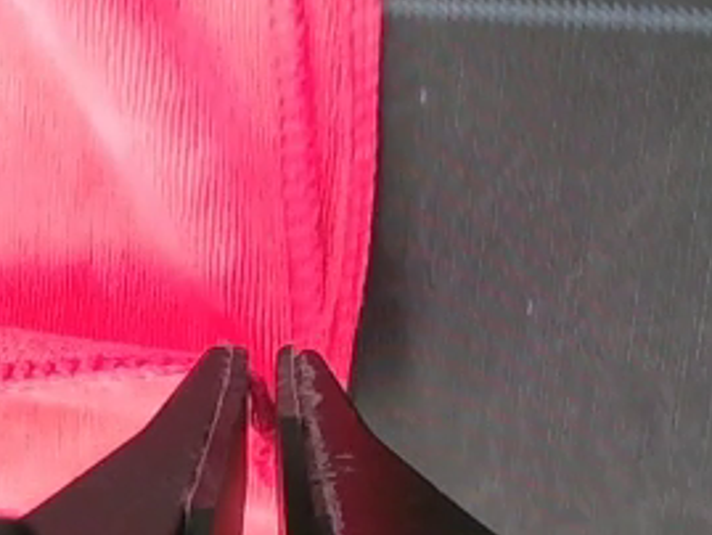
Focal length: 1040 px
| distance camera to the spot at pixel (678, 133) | 17.7 centimeters |
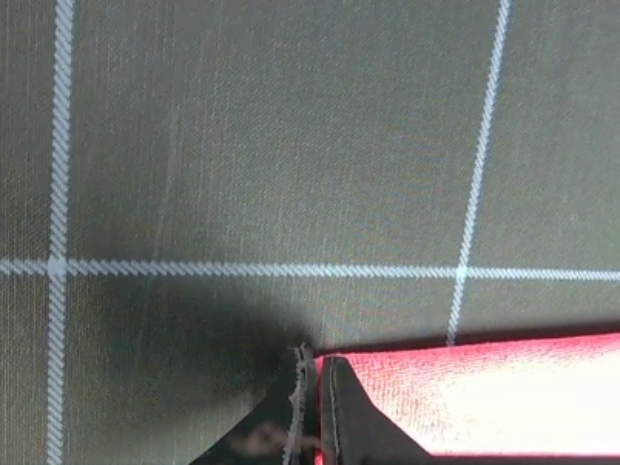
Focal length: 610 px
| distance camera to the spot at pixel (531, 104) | 16.9 centimeters |
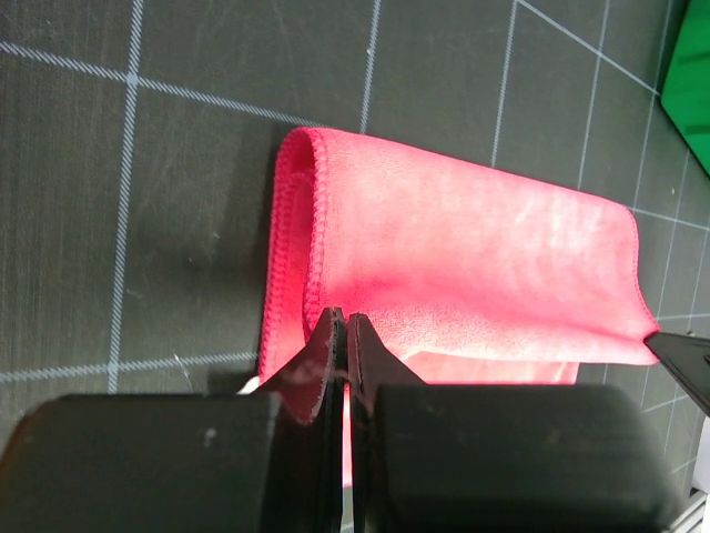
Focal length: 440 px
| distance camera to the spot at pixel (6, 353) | 14.6 centimeters |
